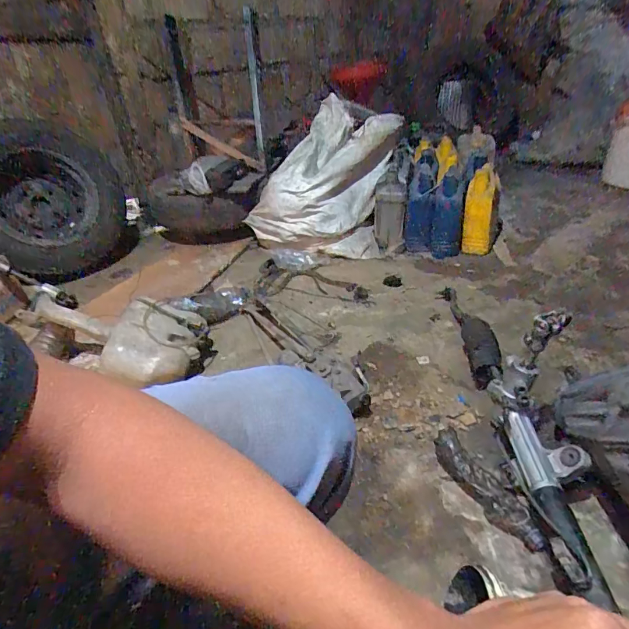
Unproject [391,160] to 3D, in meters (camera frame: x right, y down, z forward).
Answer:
(0.307, -0.614, 1.634)

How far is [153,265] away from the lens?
1517 mm

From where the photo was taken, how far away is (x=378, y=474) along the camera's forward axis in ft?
2.602

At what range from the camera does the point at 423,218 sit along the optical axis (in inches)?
62.68

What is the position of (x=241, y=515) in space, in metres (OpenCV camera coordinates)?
(-0.040, 0.109, 0.223)

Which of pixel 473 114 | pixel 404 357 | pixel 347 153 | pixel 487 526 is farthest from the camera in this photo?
pixel 473 114

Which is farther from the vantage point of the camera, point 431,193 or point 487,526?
point 431,193

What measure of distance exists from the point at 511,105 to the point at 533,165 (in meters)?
0.386

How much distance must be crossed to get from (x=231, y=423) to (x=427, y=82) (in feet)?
5.630

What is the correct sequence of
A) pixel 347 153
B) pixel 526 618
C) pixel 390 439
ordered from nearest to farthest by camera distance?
pixel 526 618, pixel 390 439, pixel 347 153

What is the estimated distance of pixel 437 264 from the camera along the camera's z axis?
62.69 inches

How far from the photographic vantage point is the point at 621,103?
192.6cm

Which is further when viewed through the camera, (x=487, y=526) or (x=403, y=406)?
(x=403, y=406)

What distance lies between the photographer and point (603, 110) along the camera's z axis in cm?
195.8

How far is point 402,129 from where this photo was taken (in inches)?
64.70

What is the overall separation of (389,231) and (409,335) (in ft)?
1.829

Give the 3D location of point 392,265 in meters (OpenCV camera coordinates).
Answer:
(0.298, -0.185, 1.559)

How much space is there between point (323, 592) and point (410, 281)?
1.271 metres

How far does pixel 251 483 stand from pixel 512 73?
2179 mm

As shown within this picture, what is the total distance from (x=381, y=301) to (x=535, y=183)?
154.0cm

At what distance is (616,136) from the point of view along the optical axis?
2014 millimetres

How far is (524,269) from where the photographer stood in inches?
54.00

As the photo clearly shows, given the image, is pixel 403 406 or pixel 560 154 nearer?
pixel 403 406
